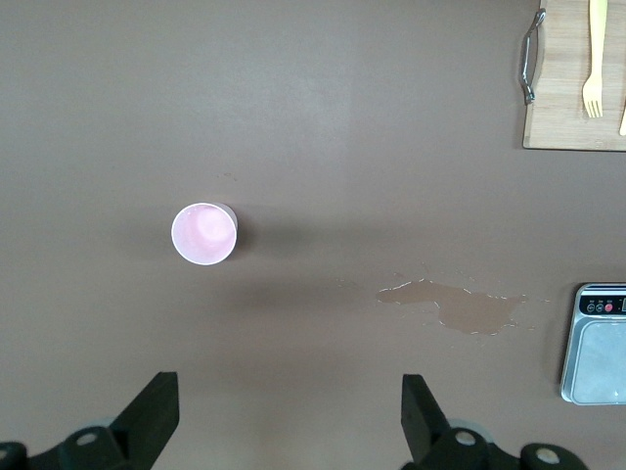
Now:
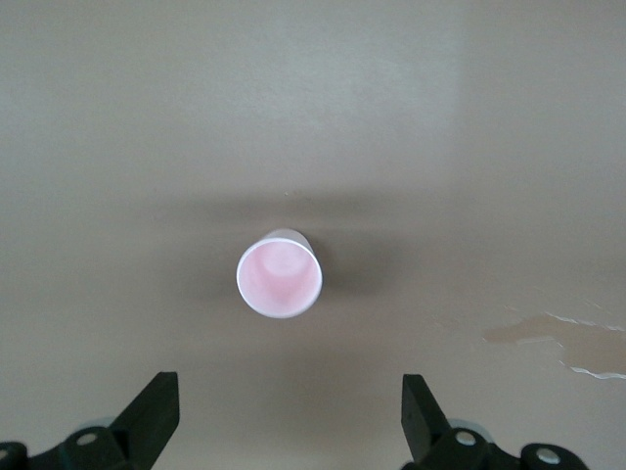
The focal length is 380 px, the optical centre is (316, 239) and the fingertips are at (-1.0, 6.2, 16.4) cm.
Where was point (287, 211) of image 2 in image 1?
[218, 189]
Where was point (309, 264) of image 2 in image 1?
[230, 227]
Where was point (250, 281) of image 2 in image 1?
[184, 237]
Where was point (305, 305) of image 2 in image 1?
[225, 256]
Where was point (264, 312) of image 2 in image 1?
[193, 261]
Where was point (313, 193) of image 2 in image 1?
[239, 176]
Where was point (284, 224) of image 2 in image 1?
[217, 200]
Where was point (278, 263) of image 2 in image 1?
[207, 226]
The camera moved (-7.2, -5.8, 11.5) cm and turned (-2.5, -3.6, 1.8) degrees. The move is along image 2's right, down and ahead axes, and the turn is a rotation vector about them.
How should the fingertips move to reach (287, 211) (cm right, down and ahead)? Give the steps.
In image 1: (218, 189)
Lens distortion: small
Without the rotation = (218, 189) rotated by (2.5, 3.6, -1.8) degrees = (241, 176)
Parallax in x = 241 − 287 = -46 px
Pixels from centre = 241 − 316 = -75 px
Depth = (focal length × move right − pixels from centre × move ahead) / parallax = (380 × (-7.2) − (-75) × 11.5) / (-46) = (-2736 − (-862.5)) / (-46) = -1873.5 / (-46) = 40.7 cm
Right of the camera = (x − centre x) × depth / focal length = (287 − 316) × 40.7 / 380 = -3.1 cm
Down from the camera = (y − centre y) × depth / focal length = (211 − 239) × 40.7 / 380 = -3.0 cm
From the fingertips = (right, down, depth) − fingertips = (-3.1, -3.0, 40.7) − (-1.0, 6.2, 16.4) = (-2.1, -9.2, 24.3) cm
Between the fingers? no
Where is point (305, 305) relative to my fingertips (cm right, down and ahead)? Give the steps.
In image 1: (225, 256)
Lens distortion: small
Without the rotation = (225, 256) rotated by (2.5, 3.6, -1.8) degrees = (250, 242)
Parallax in y = 242 − 305 = -63 px
Pixels from centre = 242 − 239 = 3 px
Depth = (focal length × move down − pixels from centre × move ahead) / parallax = (380 × (-5.8) − 3 × 11.5) / (-63) = (-2204 − 34.5) / (-63) = -2238.5 / (-63) = 35.5 cm
Right of the camera = (x − centre x) × depth / focal length = (305 − 316) × 35.5 / 380 = -1.0 cm
Down from the camera = (y − centre y) × depth / focal length = (305 − 239) × 35.5 / 380 = 6.2 cm
From the fingertips = (right, down, depth) − fingertips = (-1.0, 6.2, 35.5) − (-1.0, 6.2, 16.4) = (0.0, 0.0, 19.1) cm
Between the fingers? no
